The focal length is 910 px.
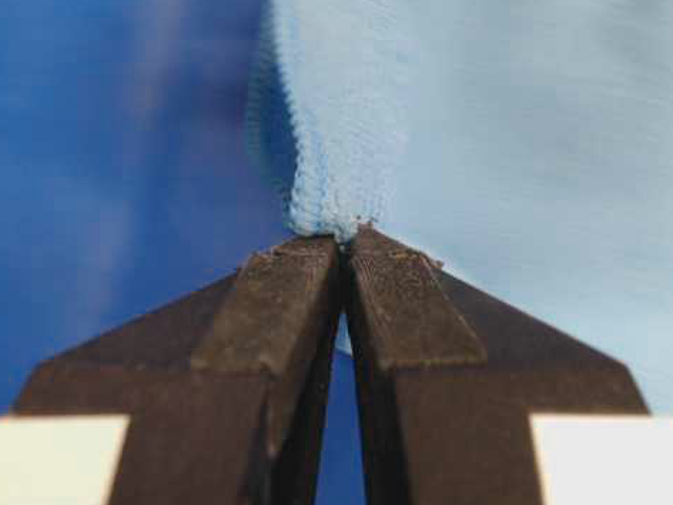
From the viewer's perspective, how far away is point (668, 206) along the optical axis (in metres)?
0.25

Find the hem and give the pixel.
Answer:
(338, 186)

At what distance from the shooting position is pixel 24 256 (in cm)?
26.8

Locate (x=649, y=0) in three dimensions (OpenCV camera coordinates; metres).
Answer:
(0.092, -0.074, 0.263)

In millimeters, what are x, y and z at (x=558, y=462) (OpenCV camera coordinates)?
(19, 18, 77)

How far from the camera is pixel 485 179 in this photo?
0.25 metres

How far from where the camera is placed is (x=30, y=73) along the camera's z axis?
0.932ft

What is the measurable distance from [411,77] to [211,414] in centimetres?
17.8

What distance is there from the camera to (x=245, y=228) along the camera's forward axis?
0.26m

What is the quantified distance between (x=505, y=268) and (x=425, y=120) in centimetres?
4.7

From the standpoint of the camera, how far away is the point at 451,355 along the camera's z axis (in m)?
0.10

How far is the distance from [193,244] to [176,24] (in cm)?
7.3

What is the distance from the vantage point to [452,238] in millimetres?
244

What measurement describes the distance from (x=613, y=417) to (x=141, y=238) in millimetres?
202

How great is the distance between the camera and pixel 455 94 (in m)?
0.26
